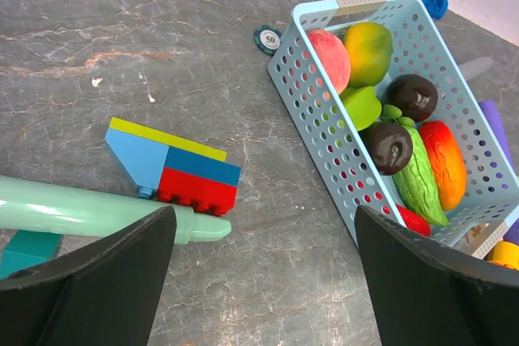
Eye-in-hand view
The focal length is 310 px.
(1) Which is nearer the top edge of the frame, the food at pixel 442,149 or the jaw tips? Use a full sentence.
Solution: The food at pixel 442,149 is nearer the top of the frame than the jaw tips.
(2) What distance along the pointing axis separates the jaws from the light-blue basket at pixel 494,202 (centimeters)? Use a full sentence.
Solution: Counting only the direction the gripper points, the light-blue basket at pixel 494,202 is ahead of the jaw tips by 13.7 cm.
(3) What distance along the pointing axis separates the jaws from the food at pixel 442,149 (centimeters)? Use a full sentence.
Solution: Counting only the direction the gripper points, the food at pixel 442,149 is ahead of the jaw tips by 18.2 cm.
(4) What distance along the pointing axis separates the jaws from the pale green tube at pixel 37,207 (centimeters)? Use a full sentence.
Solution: Counting only the direction the gripper points, the pale green tube at pixel 37,207 is ahead of the jaw tips by 3.4 cm.
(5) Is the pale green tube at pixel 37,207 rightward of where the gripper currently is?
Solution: No
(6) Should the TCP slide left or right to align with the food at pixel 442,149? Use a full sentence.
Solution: With the gripper as reference, the food at pixel 442,149 sits to the right.
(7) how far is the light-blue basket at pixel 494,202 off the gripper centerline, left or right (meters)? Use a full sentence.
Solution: In the left-right direction, the light-blue basket at pixel 494,202 is displaced from the claw by 0.287 m right.
